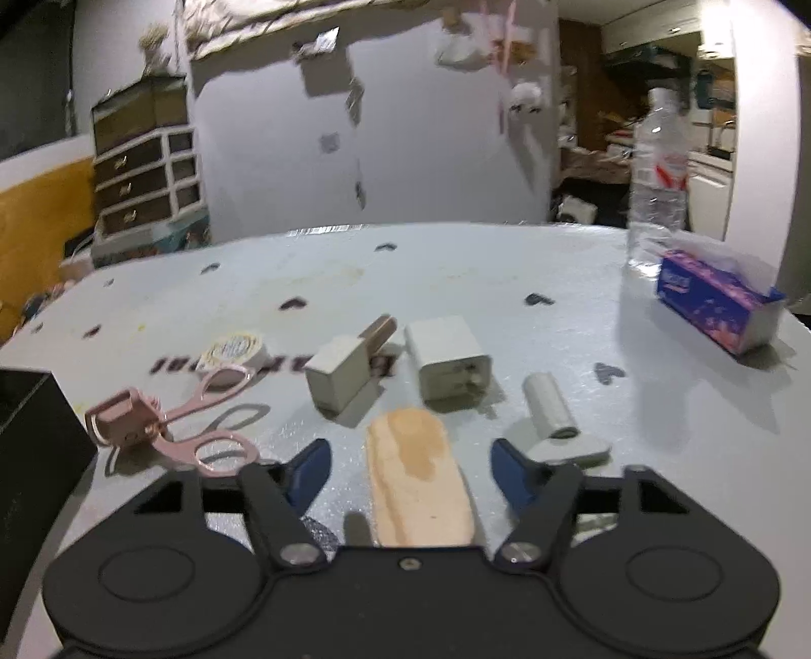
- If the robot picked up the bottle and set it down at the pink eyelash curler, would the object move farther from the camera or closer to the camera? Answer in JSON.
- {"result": "closer"}
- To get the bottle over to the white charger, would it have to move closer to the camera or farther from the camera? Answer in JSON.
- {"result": "closer"}
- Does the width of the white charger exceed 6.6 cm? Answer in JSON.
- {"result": false}
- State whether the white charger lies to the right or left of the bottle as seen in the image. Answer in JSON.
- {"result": "left"}
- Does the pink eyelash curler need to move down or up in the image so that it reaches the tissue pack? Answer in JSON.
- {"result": "up"}
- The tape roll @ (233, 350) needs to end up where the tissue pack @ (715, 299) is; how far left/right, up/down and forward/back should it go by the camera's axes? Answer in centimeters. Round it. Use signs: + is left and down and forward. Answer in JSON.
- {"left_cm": -39, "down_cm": -4, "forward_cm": -1}
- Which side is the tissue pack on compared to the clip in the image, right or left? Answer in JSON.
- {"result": "right"}
